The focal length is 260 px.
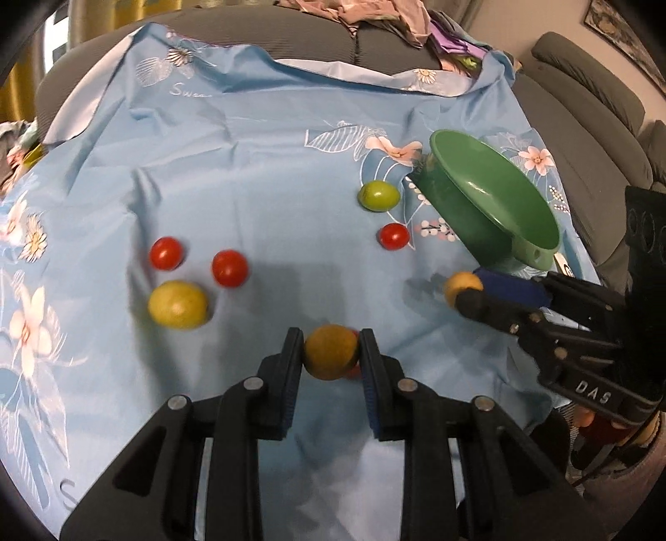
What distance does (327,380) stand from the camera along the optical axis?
10.6cm

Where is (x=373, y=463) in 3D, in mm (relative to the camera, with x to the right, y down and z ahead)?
(24, 115, 121)

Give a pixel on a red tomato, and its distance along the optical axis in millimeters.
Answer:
[393, 236], 227 millimeters

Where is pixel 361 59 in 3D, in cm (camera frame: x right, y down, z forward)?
(6.7, -51.2, 45.5)

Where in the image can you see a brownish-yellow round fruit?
(331,351)

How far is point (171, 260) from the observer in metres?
0.169

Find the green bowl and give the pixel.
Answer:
(495, 196)

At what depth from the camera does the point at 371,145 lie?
287mm

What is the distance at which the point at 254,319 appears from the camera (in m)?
0.176

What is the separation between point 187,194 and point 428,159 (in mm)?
258

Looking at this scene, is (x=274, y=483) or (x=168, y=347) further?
(x=168, y=347)

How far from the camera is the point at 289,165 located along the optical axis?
26.5 cm

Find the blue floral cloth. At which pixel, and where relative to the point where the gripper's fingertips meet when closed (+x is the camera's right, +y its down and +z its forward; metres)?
(258, 175), offset (-0.081, -0.138, 0.121)

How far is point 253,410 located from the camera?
6.8 cm

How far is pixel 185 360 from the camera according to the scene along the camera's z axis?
0.144 m

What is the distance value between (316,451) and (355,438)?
0.96 inches

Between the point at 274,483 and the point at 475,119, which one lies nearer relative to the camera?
the point at 274,483

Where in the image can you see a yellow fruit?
[177,304]

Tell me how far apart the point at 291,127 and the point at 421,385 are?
13.77 inches

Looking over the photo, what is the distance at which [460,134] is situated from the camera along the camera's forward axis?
11.19 inches

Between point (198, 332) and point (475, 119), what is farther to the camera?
point (475, 119)

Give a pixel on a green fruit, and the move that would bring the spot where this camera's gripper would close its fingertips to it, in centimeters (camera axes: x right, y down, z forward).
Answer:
[378, 196], offset (4.5, -11.1, 11.5)

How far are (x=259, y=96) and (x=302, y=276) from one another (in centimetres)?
38.7
